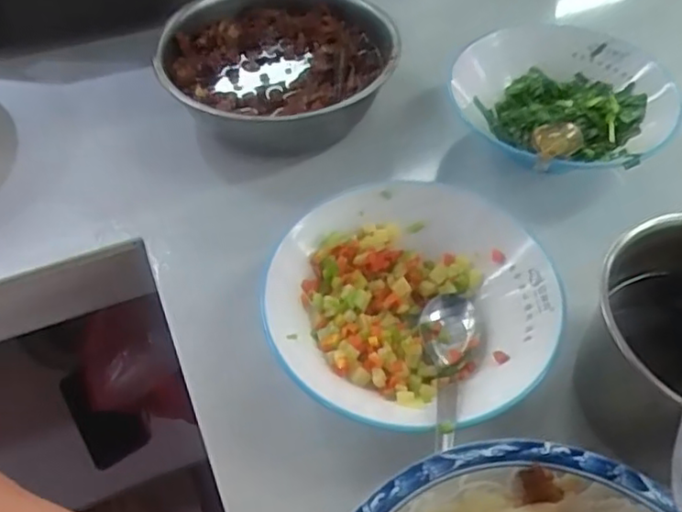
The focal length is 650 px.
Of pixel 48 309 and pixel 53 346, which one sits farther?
pixel 53 346

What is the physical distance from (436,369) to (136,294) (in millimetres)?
314

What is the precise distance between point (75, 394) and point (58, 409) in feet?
0.119

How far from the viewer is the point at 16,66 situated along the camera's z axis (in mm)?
706

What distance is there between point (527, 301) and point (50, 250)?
1.243ft

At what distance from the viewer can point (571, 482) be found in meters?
0.332

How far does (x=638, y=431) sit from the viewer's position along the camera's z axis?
42.0 centimetres

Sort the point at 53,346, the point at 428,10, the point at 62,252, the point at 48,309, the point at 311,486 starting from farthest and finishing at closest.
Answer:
the point at 53,346
the point at 428,10
the point at 48,309
the point at 62,252
the point at 311,486

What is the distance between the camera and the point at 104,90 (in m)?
0.661

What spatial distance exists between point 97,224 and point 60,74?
22.5 cm

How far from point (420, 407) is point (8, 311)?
1.269ft

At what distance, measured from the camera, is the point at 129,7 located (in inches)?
26.10

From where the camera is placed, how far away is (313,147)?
605 millimetres

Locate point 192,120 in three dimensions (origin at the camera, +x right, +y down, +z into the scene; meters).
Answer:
(-0.139, -0.126, 0.609)

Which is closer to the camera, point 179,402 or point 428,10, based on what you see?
point 179,402

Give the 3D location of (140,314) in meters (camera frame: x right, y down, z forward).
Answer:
(-0.210, 0.061, 0.691)

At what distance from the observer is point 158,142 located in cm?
61.3

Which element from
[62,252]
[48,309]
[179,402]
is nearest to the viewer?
[62,252]

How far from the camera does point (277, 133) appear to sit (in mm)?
607

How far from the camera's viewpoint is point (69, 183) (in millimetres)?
583

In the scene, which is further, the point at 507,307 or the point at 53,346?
the point at 53,346

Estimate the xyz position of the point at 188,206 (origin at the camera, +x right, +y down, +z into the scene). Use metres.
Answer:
(-0.133, -0.043, 0.570)

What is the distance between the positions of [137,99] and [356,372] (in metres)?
0.389
